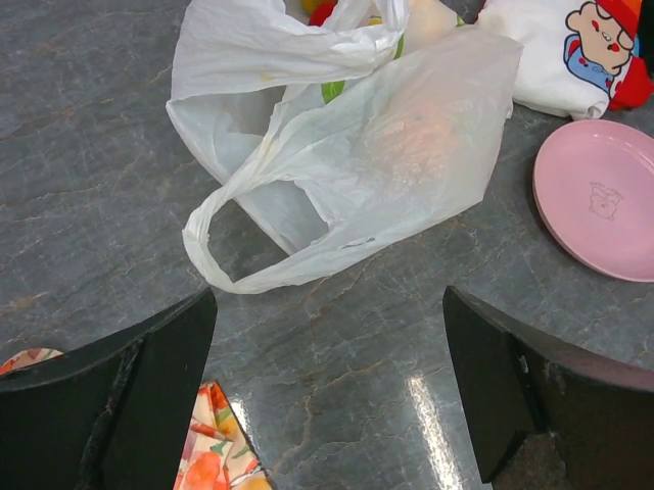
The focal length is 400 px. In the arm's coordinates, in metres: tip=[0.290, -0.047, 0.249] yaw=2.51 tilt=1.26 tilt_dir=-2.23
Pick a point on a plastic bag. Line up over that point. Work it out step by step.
Plastic bag: pixel (348, 176)
Going straight down, the gripper lands at: (310, 361)
Error right in the picture ~ 0.029 m
Error up in the picture ~ 0.151 m
Picture right, in the arm's axes = (cos(yaw), sin(yaw)) = (cos(2.51), sin(2.51)) = (-0.807, 0.590)
Picture up, in the arm's axes = (-sin(yaw), cos(yaw)) = (-0.590, -0.807)
Move = error right * picture right + error up * picture up = 0.029 * (-0.807, 0.590) + 0.151 * (-0.590, -0.807) = (-0.112, -0.105) m
Goal = tip + move = (0.290, -0.047) + (-0.112, -0.105) = (0.178, -0.152) m
Length of the move = sqrt((-0.112)**2 + (-0.105)**2) = 0.154 m
Lined up already (within 0.02 m)? 0.154 >= 0.02, so no
